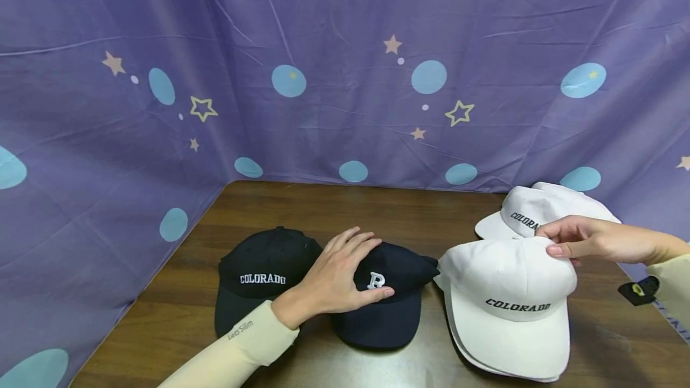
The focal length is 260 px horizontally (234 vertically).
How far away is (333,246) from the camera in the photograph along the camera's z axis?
429 mm

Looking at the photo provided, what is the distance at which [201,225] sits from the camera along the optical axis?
2.128 feet

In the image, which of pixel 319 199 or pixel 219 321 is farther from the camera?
pixel 319 199

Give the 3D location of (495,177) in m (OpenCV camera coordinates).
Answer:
(0.413, -0.054, 0.738)

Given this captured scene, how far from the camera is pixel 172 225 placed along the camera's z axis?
1.865 ft

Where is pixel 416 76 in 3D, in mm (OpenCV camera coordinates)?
(139, -280, 552)

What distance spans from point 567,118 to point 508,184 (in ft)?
0.76

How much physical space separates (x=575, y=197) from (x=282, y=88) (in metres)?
0.72

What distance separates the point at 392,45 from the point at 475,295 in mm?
541

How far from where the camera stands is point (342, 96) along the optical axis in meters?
0.58

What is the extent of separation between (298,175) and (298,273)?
15.53 inches

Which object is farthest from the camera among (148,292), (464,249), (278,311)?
(148,292)

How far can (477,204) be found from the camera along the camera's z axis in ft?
2.41

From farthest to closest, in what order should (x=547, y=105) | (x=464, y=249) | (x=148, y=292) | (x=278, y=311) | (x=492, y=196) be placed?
(x=492, y=196) > (x=547, y=105) > (x=148, y=292) > (x=464, y=249) > (x=278, y=311)

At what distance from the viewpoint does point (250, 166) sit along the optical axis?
760mm

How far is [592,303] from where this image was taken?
0.48 m

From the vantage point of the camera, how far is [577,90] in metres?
0.54

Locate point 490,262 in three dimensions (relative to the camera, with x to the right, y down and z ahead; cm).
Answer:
(20.9, 11.5, 38.8)

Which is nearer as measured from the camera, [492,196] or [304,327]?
[304,327]

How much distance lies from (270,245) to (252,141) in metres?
0.38

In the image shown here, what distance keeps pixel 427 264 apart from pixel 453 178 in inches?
14.87

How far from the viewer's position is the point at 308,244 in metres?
0.49

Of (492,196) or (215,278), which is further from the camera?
(492,196)
